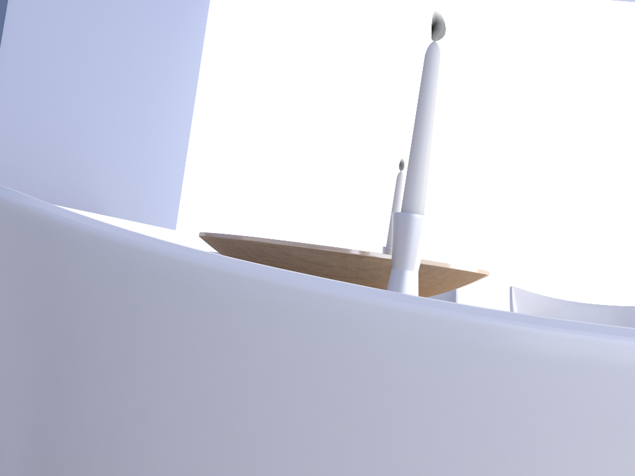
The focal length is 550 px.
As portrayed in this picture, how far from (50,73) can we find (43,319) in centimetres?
224

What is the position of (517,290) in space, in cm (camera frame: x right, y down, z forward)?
(60, 16, 164)

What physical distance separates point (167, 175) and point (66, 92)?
116 centimetres

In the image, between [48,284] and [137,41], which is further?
[137,41]

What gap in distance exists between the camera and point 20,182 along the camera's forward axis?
2031mm

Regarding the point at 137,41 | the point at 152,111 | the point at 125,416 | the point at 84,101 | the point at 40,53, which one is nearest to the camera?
the point at 125,416

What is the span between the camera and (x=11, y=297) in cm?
21

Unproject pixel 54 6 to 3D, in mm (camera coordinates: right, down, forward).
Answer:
(-1002, -884, 2099)

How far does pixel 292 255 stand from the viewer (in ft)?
2.44

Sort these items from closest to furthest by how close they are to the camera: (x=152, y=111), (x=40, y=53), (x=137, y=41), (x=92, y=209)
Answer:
(x=40, y=53), (x=92, y=209), (x=137, y=41), (x=152, y=111)

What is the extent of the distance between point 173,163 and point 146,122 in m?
0.48

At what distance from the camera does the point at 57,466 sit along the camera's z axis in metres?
0.20

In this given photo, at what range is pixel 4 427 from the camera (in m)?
0.22

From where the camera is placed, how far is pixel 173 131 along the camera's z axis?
3385mm

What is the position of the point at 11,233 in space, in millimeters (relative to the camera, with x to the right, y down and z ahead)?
(-117, -2, 211)

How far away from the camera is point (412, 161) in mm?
573

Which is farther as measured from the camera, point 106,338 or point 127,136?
point 127,136

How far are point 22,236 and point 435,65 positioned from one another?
0.47 meters

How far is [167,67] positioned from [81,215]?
323 centimetres

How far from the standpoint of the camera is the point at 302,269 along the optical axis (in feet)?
2.53

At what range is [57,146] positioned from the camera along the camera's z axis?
2234 mm

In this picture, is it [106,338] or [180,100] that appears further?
[180,100]

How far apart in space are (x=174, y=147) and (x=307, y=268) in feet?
9.45
